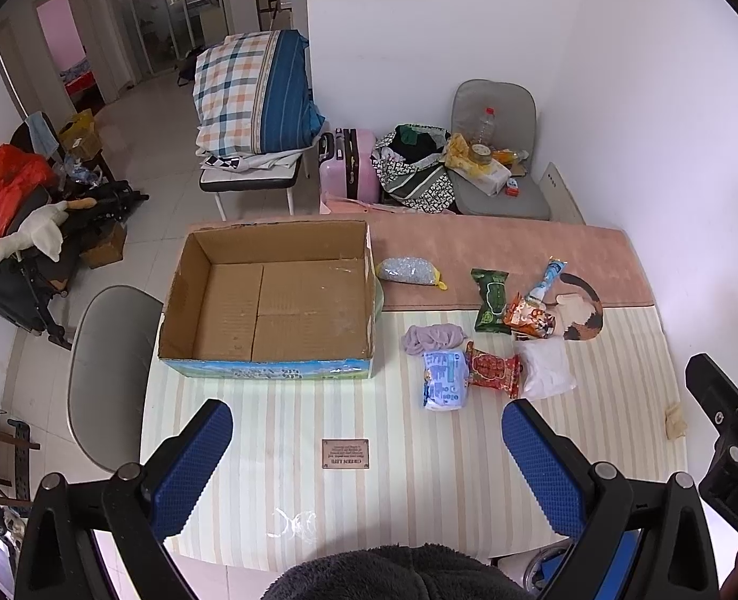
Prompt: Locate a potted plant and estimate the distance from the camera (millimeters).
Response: not visible

Prompt: Check which of the spot at pixel x=228, y=137 and the lilac cloth is farther from the camera.
Response: the spot at pixel x=228, y=137

Prompt: Find the distance between the striped table @ x=391, y=486 and the camera. (in millimeters)
Response: 492 millimeters

Prompt: Point to the grey glitter pouch.
Response: x=407, y=271

Prompt: Locate a red snack bag with one point.
Response: x=492, y=370

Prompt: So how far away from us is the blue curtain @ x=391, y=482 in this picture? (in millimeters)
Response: not visible

